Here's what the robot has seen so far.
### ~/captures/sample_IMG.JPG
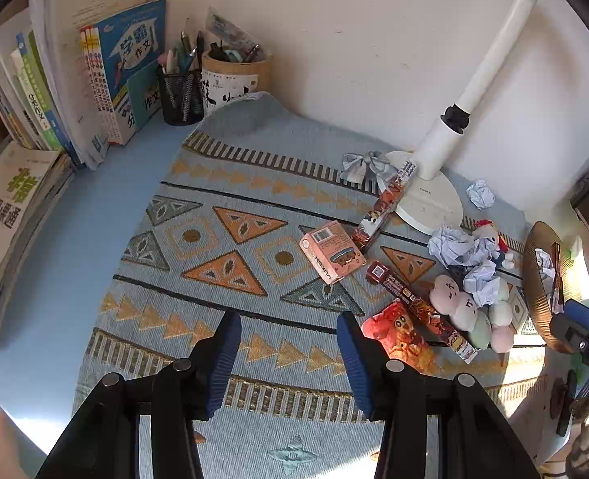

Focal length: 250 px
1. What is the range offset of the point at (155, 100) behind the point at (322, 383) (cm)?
About 13.5 centimetres further away.
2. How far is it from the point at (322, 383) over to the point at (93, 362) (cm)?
22.1 centimetres
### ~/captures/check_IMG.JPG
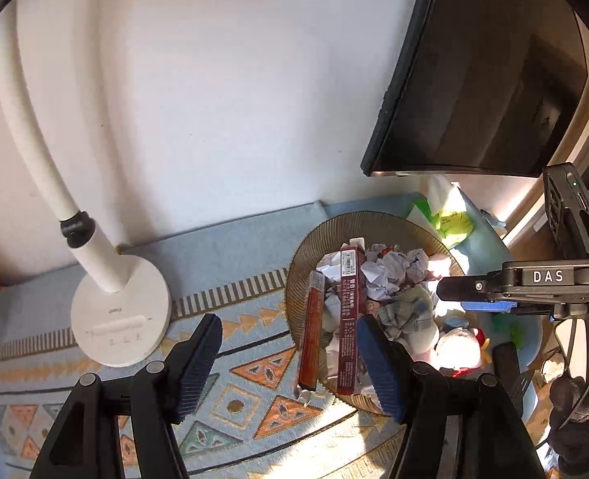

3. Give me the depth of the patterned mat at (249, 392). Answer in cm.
23.0 centimetres from the camera.
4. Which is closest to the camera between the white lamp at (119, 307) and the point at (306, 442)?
The point at (306, 442) is closest.
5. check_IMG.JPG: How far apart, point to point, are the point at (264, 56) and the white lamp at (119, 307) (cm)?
~31.2 centimetres
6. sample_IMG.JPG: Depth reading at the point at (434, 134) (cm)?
Roughly 28.8 centimetres.
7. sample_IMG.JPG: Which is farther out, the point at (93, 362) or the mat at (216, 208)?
The mat at (216, 208) sits farther back.
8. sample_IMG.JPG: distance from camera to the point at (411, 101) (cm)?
31.7 centimetres from the camera.
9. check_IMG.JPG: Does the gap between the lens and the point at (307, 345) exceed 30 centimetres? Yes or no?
no
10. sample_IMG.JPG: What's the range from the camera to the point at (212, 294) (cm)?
The depth is 22.1 centimetres.
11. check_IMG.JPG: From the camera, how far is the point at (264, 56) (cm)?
The depth is 18.1 centimetres.
